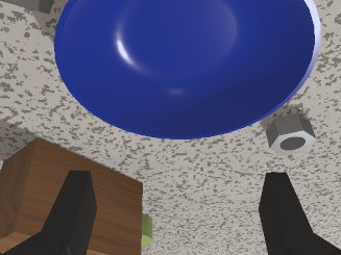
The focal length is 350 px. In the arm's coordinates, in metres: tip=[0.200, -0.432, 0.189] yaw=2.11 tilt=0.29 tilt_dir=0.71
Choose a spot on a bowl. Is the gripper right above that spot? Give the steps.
Bowl: at (187, 40)
Spot straight below the gripper: (170, 20)
Error right in the picture ≈ 0.010 m
Error up in the picture ≈ -0.014 m
Picture right, in the arm's axes = (cos(yaw), sin(yaw)) = (cos(2.11), sin(2.11)) = (-0.513, 0.858)
Picture up, in the arm's axes = (-sin(yaw), cos(yaw)) = (-0.858, -0.513)
Move = error right · picture right + error up · picture up = 0.010 · (-0.513, 0.858) + (-0.014) · (-0.858, -0.513) = (0.007, 0.016) m
New position = tip + move = (0.200, -0.432) + (0.007, 0.016) = (0.207, -0.416) m
Length of the move = √(0.007² + 0.016²) = 0.017 m
Lined up (within 0.02 m)? 0.017 < 0.02, so yes
